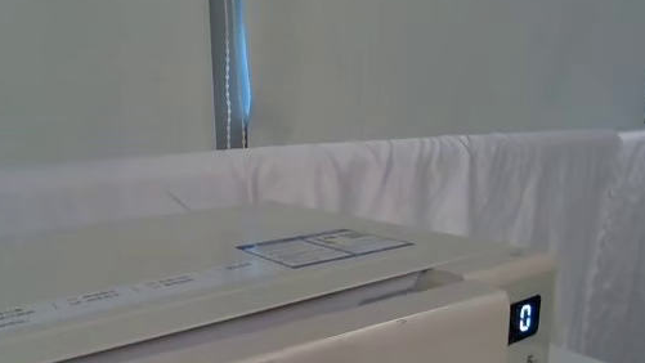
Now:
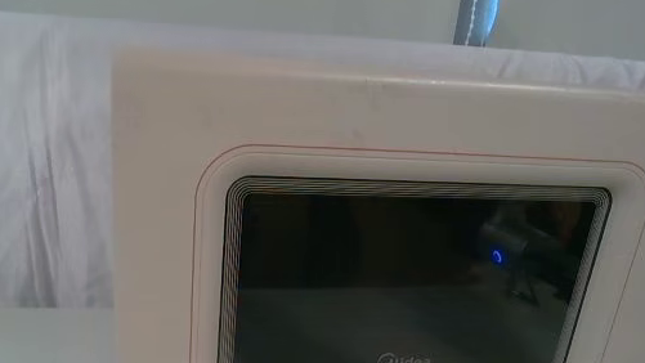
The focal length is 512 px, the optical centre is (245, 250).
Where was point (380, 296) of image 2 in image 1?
out of view
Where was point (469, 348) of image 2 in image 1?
out of view
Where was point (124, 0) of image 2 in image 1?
out of view
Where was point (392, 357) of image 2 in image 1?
out of view
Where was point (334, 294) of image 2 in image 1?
out of view
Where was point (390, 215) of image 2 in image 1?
out of view
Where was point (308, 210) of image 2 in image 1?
out of view
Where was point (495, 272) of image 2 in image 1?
out of view
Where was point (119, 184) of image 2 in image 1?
out of view
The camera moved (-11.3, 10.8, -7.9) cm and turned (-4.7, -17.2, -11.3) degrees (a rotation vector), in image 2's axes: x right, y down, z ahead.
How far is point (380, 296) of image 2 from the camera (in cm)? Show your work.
Same point in image 1: out of view, so can't triangulate
Depth by eye ~ 29.1 cm
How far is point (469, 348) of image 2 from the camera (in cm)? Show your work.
Same point in image 1: out of view, so can't triangulate
Depth by eye ~ 31.6 cm
